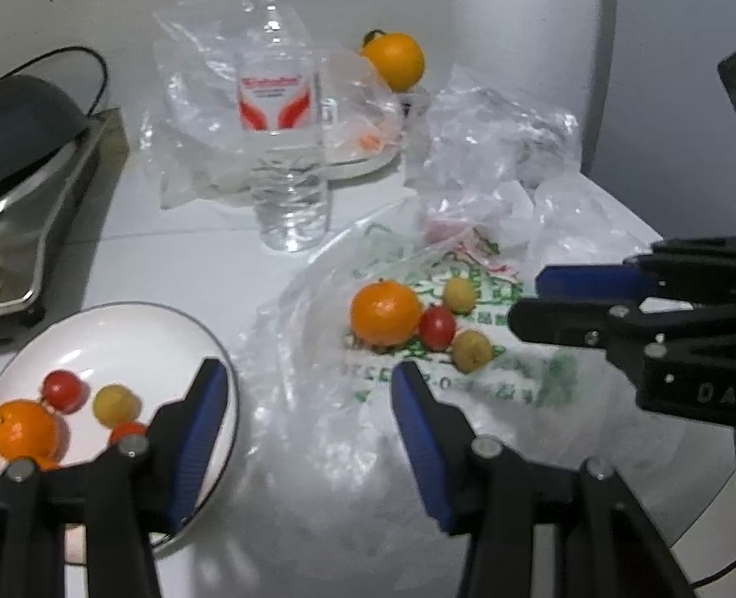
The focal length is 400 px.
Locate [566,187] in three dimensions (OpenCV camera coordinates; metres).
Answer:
(0.179, -0.093, 0.314)

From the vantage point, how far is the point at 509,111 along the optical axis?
11.17 inches

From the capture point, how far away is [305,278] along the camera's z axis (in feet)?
0.79

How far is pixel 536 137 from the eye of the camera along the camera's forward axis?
28.2 cm

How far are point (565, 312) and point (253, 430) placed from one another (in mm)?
167

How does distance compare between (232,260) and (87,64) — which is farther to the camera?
(87,64)

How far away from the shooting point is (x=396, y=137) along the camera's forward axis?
16.31 inches

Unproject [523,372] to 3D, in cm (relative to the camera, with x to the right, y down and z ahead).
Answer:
(10.6, 5.0, 25.2)

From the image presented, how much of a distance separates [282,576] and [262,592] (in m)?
0.01

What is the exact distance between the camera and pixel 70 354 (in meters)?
0.22

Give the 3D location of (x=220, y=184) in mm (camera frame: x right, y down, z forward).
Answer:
(-156, -123, 395)

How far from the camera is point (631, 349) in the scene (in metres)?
0.11

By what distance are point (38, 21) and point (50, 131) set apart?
0.27 metres

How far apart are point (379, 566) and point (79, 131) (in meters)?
0.52

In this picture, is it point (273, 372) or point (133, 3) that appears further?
point (133, 3)

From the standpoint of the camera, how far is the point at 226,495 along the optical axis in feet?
0.59

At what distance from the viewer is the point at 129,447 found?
7.0 centimetres

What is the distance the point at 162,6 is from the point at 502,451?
2.120 ft

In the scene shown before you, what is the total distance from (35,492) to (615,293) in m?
0.21

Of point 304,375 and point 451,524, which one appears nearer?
point 451,524

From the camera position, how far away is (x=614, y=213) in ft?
1.36

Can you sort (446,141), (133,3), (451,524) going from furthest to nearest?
(133,3), (446,141), (451,524)

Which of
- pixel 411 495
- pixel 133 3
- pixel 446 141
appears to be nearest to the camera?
pixel 411 495
